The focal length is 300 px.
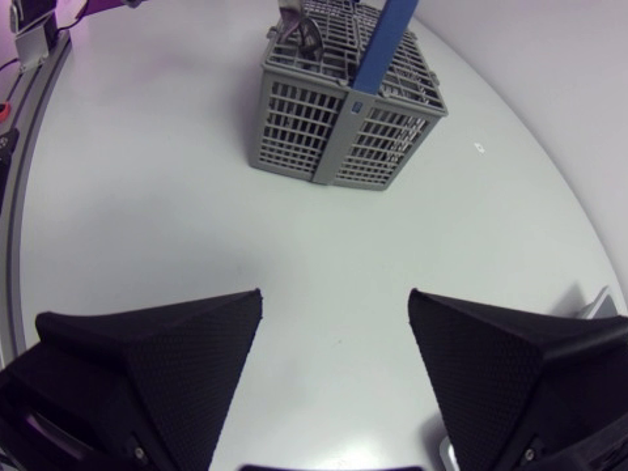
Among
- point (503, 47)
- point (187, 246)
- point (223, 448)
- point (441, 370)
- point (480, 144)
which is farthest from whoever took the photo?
point (503, 47)

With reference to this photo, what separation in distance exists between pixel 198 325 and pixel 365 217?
23.3 cm

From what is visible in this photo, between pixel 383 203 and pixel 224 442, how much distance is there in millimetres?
265

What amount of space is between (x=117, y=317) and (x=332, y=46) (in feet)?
0.796

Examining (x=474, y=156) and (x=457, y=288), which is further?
(x=474, y=156)

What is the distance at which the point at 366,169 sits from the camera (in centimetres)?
27.6

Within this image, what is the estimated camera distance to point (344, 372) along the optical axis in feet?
0.705

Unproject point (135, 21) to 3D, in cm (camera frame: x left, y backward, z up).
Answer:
(34.8, -37.3, 39.0)

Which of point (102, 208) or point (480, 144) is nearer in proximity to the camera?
point (102, 208)

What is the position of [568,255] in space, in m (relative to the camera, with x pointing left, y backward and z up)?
(-0.413, -0.354, -0.040)

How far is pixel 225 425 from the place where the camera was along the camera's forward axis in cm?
17.6

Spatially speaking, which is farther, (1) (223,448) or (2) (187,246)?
(2) (187,246)

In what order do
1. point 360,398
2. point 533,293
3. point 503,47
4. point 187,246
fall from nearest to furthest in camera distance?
1. point 360,398
2. point 187,246
3. point 533,293
4. point 503,47

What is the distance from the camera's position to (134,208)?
0.232 meters

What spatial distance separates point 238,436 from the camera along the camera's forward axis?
174 mm

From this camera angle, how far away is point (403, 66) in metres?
0.228

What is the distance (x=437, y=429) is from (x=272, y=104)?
305mm

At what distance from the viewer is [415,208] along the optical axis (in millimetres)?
309

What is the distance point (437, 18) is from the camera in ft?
2.042

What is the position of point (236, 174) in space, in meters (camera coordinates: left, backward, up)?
(0.075, -0.274, 0.057)

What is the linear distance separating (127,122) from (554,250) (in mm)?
604

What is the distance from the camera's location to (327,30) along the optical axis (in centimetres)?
22.4

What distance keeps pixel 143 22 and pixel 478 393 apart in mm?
641
